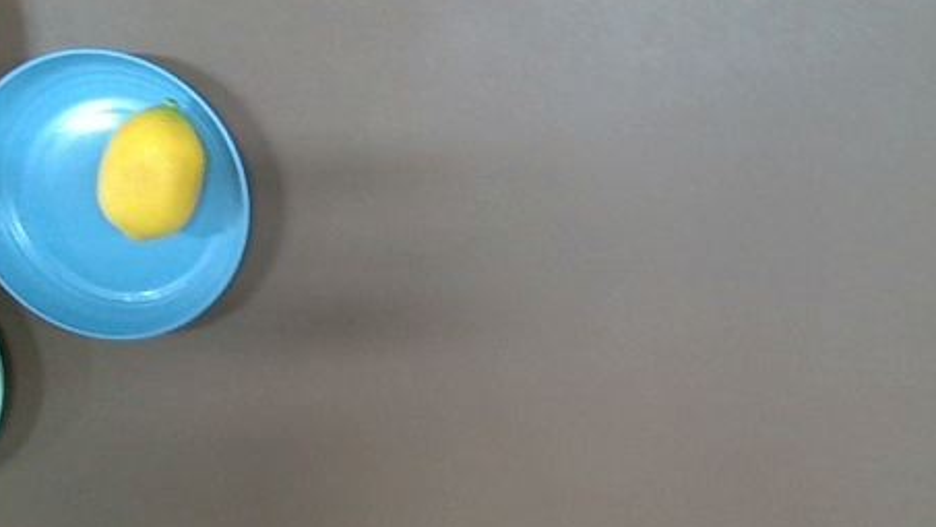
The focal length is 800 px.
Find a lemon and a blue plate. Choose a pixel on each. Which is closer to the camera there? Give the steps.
Lemon: pixel (151, 170), depth: about 49.8 cm
Blue plate: pixel (42, 129), depth: about 54.8 cm
Depths: 49.8 < 54.8
Closer: lemon
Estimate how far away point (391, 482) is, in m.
0.614
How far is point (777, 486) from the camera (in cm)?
60.3
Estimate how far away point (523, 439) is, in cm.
60.1
